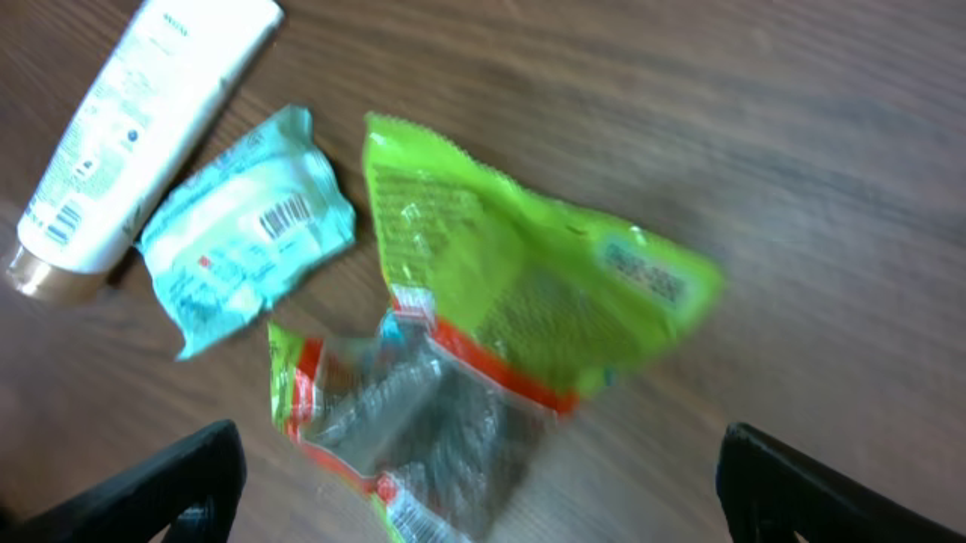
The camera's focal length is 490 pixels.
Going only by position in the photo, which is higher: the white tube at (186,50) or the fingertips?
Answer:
the white tube at (186,50)
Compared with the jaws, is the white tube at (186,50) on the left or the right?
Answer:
left
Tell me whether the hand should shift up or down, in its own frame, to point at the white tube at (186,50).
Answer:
up
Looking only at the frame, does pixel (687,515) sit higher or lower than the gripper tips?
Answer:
lower
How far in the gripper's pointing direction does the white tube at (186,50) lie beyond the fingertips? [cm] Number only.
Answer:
20.9
